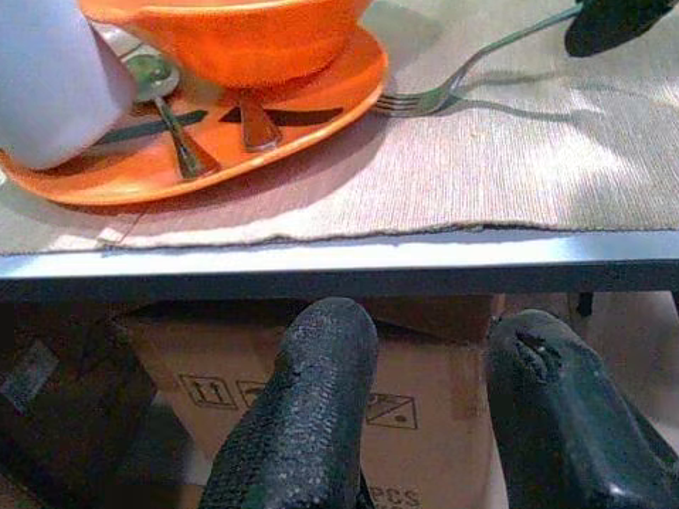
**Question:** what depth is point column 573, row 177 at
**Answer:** Roughly 9.7 inches

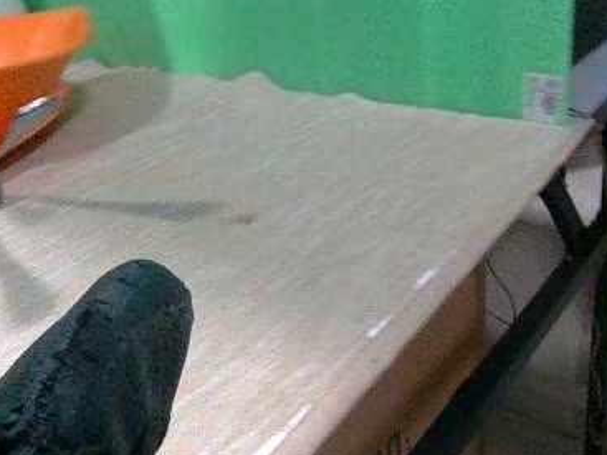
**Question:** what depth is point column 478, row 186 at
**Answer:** Roughly 12.4 inches

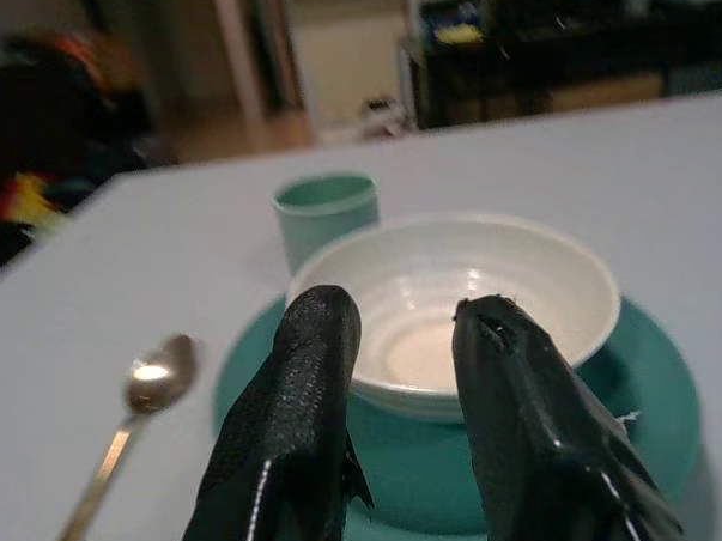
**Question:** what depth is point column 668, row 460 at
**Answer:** Roughly 7.8 inches

